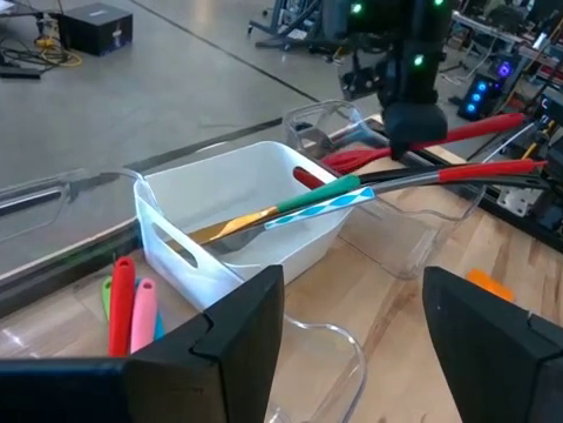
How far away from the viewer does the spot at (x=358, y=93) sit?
Around 41.4 cm

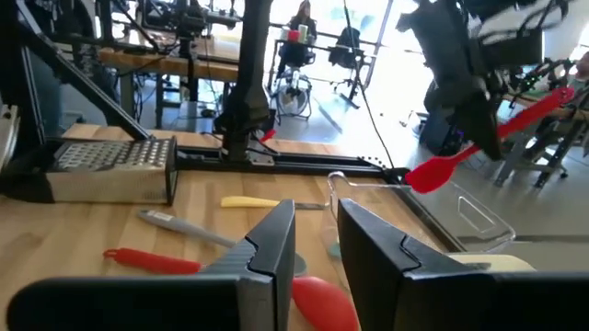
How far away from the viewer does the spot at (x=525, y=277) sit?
Around 3.7 cm

